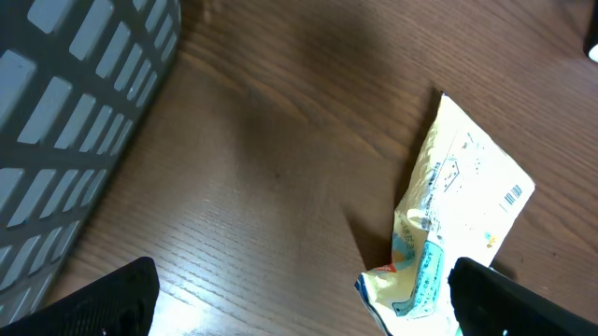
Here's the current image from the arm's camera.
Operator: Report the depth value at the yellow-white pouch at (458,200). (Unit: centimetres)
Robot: 24.6 centimeters
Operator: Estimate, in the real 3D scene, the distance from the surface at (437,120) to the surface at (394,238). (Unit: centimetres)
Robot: 11.0 centimeters
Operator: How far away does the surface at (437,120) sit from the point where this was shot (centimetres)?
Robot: 26.0 centimeters
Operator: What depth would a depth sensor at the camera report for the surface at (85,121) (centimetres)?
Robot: 14.4 centimeters
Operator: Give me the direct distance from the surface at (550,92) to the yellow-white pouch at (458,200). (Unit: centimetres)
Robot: 19.4 centimeters
